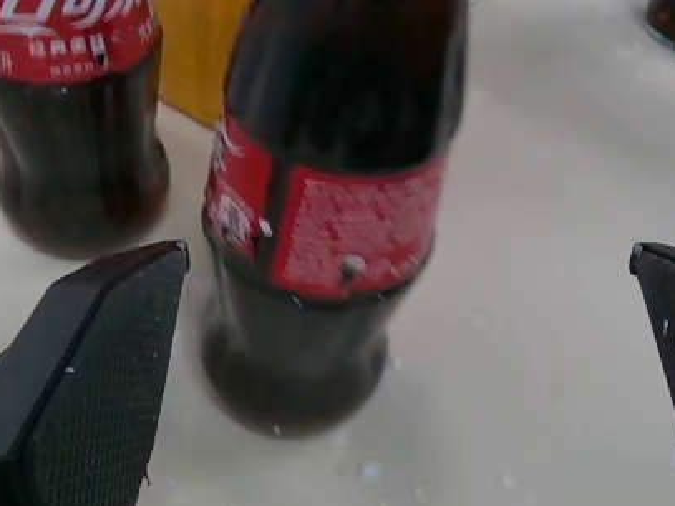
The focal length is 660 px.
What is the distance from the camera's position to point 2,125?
18.4cm

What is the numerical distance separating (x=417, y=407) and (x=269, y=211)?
10.3cm

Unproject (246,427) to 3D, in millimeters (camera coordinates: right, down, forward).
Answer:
(-27, 52, 199)

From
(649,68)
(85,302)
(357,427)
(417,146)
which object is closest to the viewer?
(85,302)

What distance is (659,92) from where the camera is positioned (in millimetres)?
353

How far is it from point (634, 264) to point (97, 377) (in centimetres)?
7.9

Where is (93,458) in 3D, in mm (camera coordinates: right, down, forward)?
(-26, 22, 71)

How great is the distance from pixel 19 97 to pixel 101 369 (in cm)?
12.6

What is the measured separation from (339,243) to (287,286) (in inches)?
0.70

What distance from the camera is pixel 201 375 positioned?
208mm

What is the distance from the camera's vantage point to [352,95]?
0.118 m

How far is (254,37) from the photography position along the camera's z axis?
12.4 centimetres

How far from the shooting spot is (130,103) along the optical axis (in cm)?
18.9

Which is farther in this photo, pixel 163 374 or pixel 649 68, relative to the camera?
pixel 649 68

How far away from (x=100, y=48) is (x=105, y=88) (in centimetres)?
1.2

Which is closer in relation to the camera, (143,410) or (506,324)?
(143,410)

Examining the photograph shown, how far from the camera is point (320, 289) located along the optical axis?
14.6cm

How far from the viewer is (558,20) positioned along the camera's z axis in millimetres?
384

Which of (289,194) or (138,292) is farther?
(289,194)

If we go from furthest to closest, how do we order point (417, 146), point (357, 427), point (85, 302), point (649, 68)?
point (649, 68), point (357, 427), point (417, 146), point (85, 302)

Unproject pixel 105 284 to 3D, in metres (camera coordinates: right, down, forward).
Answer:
(-0.027, 0.004, 0.078)

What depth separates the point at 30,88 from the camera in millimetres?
169
